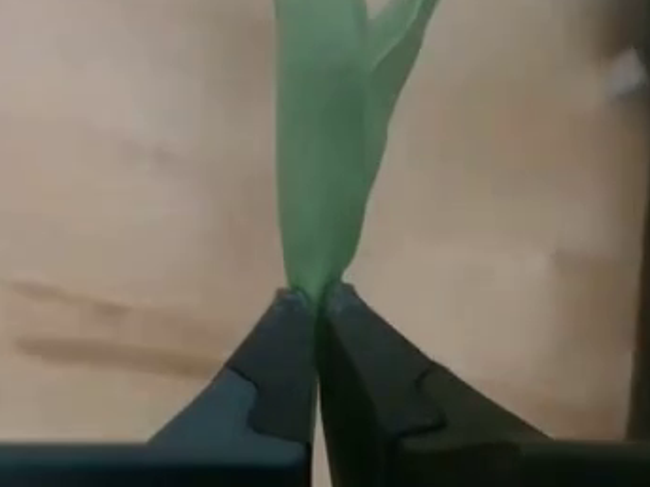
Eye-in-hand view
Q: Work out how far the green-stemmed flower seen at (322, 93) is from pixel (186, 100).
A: about 3.1 in
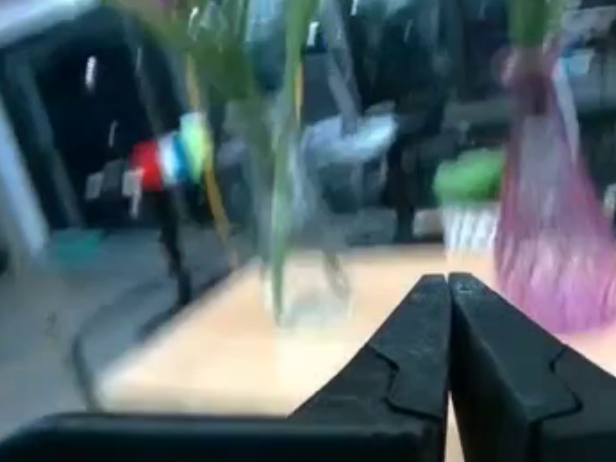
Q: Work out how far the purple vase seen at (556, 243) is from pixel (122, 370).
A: about 10.9 in
